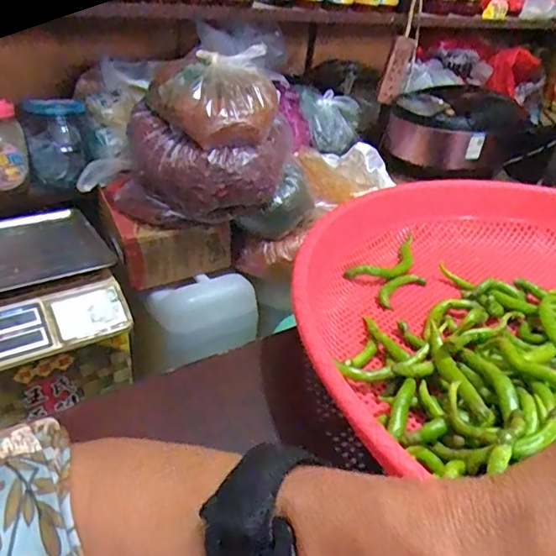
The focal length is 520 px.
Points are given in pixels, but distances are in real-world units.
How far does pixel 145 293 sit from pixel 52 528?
2.833 ft

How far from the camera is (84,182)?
42.30 inches

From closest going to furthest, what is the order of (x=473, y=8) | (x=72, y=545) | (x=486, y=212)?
1. (x=72, y=545)
2. (x=486, y=212)
3. (x=473, y=8)

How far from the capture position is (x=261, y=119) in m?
0.95

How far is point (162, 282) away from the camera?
1.08 meters

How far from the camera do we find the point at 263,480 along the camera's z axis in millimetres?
187

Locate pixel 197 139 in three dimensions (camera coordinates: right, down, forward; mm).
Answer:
(-141, -243, 921)

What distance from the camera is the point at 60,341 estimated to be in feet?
2.73

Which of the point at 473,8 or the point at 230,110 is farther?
the point at 473,8

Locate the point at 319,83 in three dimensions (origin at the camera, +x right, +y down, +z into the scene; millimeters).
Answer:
(139, -651, 1751)

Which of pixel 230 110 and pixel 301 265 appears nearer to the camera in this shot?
pixel 301 265

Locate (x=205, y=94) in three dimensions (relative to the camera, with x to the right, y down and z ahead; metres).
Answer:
(-0.130, -0.328, 0.935)

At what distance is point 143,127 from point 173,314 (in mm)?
364

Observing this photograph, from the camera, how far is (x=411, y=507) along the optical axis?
0.514 ft

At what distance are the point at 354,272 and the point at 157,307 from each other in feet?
1.94

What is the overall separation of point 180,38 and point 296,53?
1.108 ft

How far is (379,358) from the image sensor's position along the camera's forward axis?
42.6 centimetres

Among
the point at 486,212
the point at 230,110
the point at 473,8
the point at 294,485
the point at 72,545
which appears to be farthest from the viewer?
the point at 473,8

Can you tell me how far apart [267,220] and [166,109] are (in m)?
0.28

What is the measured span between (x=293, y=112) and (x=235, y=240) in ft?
1.53

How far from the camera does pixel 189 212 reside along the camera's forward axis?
960 millimetres

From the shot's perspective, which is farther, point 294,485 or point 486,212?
point 486,212

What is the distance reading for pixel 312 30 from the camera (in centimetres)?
163.1
